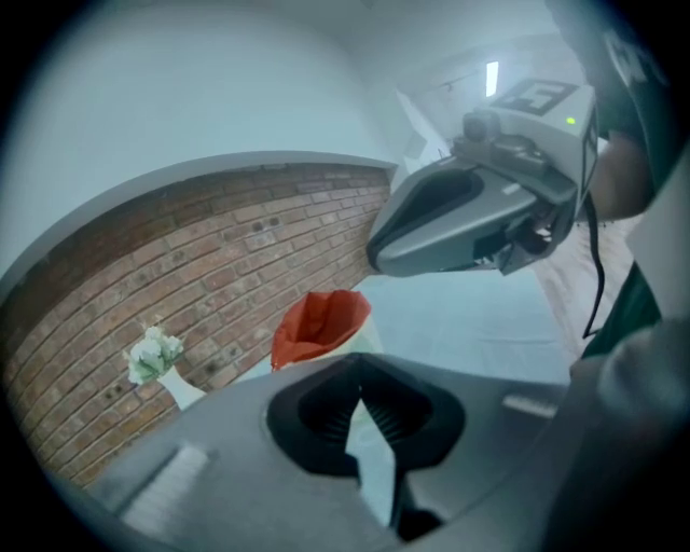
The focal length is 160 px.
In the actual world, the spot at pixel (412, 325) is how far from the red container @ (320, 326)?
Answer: 27.1 cm
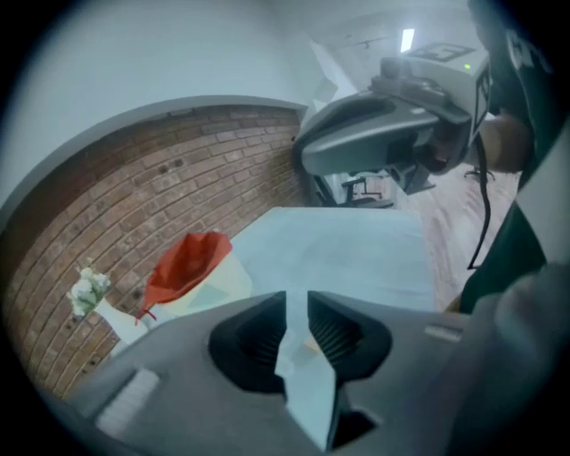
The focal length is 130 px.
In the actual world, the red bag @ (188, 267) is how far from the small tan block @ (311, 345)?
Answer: 31.6 cm
